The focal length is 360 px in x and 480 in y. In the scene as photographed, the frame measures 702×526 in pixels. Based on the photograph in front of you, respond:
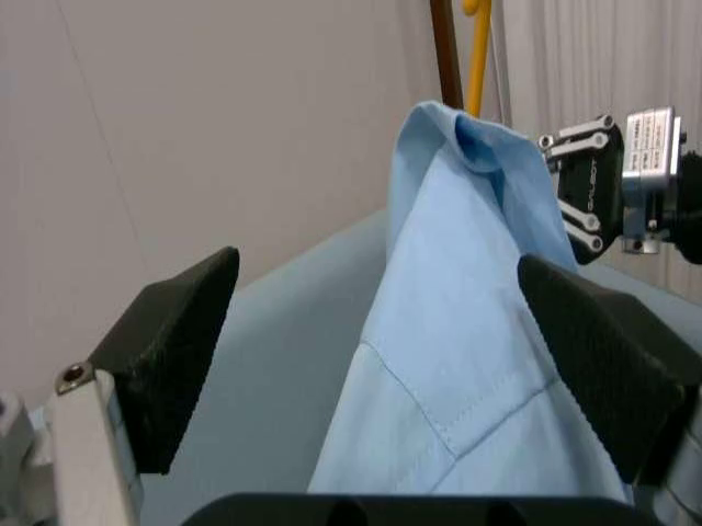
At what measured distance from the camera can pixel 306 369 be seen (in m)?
0.63

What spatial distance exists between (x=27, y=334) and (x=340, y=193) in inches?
24.25

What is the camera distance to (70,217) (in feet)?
1.89

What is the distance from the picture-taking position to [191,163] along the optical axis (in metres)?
0.68

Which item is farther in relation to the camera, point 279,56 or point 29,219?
point 279,56

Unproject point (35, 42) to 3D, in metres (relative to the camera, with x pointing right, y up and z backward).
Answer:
(-0.470, 0.252, -0.531)

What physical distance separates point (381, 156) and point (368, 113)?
0.09m

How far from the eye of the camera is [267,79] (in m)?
0.75

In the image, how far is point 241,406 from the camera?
578 mm

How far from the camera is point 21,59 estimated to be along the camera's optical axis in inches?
20.64

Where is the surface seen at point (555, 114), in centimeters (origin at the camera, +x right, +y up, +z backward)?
(64.0, 34.8, -108.8)

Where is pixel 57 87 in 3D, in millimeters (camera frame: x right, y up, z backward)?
(-456, 209, -552)

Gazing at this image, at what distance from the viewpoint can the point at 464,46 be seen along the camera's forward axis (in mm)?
1067

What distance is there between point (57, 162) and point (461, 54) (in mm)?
1014

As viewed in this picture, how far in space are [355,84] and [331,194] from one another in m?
0.22

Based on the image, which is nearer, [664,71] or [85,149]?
[85,149]

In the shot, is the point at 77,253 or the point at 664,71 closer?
the point at 77,253

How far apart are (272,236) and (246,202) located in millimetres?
79

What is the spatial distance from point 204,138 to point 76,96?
202mm

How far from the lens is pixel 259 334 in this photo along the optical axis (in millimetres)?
590

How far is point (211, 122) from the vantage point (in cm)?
69.4
